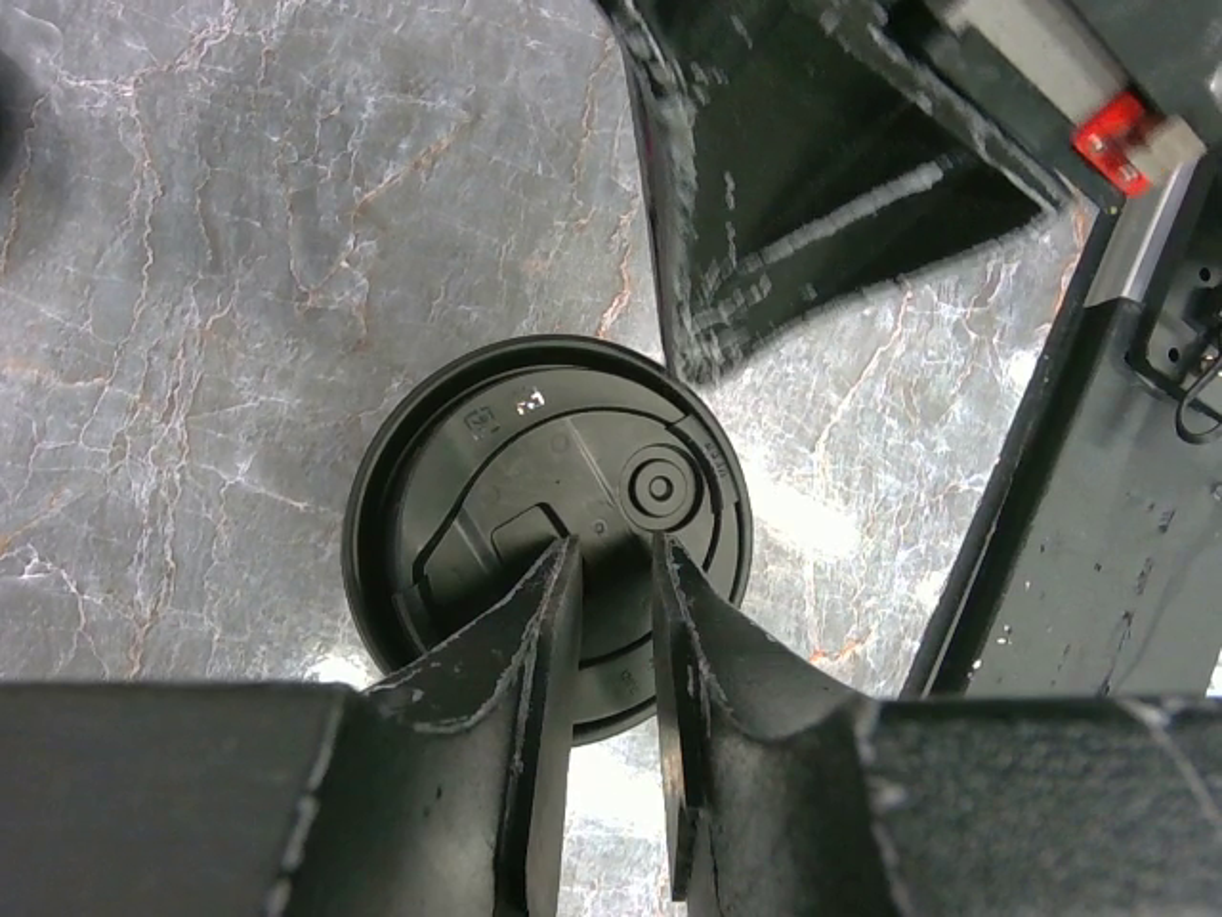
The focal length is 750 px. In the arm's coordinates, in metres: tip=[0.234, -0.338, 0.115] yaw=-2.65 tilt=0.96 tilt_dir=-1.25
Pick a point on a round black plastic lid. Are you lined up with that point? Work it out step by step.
Round black plastic lid: pixel (537, 440)
Spot straight below the gripper: (610, 554)
Error right in the picture ≈ -0.015 m
Error up in the picture ≈ 0.023 m
Picture right, in the arm's axes = (cos(yaw), sin(yaw)) = (cos(-2.65), sin(-2.65)) = (-0.882, -0.472)
Picture up, in the arm's axes = (-sin(yaw), cos(yaw)) = (0.472, -0.882)
Move = error right × picture right + error up × picture up = -0.015 × (-0.882, -0.472) + 0.023 × (0.472, -0.882) = (0.024, -0.013) m
Target = tip + move = (0.234, -0.338) + (0.024, -0.013) = (0.258, -0.351) m
Length of the move = √(0.024² + (-0.013)²) = 0.027 m
Lined up (within 0.02 m)? 0.027 ≥ 0.02, so no
